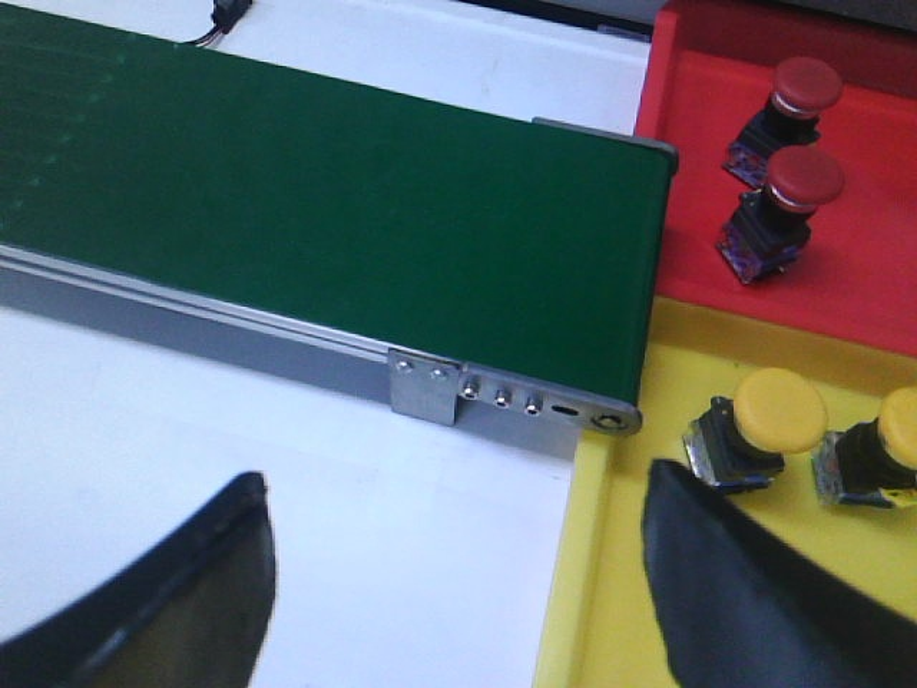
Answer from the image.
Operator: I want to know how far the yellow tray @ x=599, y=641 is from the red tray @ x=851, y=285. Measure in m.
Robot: Roughly 0.256m.
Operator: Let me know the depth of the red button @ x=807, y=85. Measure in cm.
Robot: About 39.3cm from the camera.
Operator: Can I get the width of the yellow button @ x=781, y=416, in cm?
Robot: Somewhere near 3.8cm.
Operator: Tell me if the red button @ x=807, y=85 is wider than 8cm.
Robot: no
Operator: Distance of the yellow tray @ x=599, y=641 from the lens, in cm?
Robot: 31.7cm, roughly.
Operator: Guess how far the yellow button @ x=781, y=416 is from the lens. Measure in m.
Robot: Around 0.296m.
